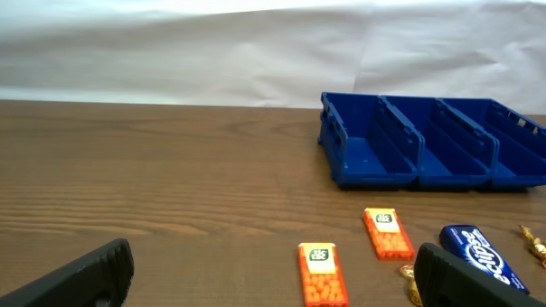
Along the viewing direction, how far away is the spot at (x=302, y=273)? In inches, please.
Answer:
10.9 inches
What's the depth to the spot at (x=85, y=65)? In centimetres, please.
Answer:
56.6 centimetres
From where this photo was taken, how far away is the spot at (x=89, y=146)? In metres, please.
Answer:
0.456 metres
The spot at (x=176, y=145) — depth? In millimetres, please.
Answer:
475 millimetres
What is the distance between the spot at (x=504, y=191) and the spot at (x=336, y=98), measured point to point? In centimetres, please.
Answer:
27.5 centimetres
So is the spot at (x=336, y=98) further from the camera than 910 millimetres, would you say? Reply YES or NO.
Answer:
NO
